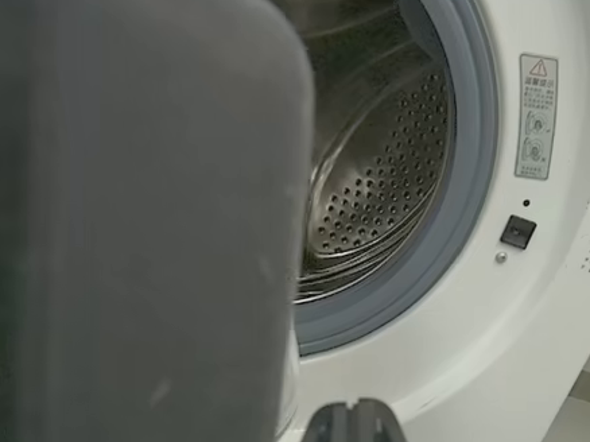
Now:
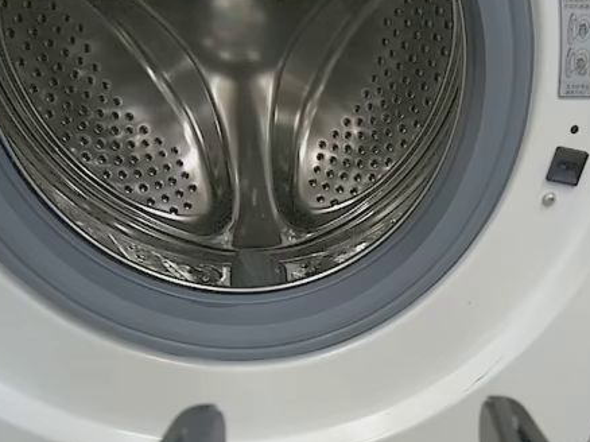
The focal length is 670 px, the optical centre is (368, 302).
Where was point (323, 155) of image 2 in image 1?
[334, 208]
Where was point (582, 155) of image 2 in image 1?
[531, 225]
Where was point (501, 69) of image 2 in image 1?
[469, 146]
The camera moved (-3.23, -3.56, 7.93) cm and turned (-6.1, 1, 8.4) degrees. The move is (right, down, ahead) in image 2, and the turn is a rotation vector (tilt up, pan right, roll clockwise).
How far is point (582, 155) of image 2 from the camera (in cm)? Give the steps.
Same point in image 1: (531, 225)
Lens distortion: small
Without the rotation = (531, 225) rotated by (6.1, -1, -8.4) degrees = (503, 130)
Shift in x = 503 - 582 = -79 px
Pixels from centre = 503 - 368 = 135 px
Depth = (focal length * move right - pixels from centre * move ahead) / shift = (670 * (-3.23) - 135 * 7.93) / (-79) = (-2164.1 - 1070.55) / (-79) = -3234.65 / (-79) = 40.9 cm
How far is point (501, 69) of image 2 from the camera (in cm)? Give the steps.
Same point in image 1: (469, 146)
Lens distortion: small
Without the rotation = (469, 146) rotated by (6.1, -1, -8.4) degrees = (430, 56)
Shift in x = 430 - 501 = -71 px
Pixels from centre = 430 - 368 = 62 px
Depth = (focal length * move right - pixels from centre * move ahead) / shift = (670 * (-3.23) - 62 * 7.93) / (-71) = (-2164.1 - 491.66) / (-71) = -2655.76 / (-71) = 37.4 cm
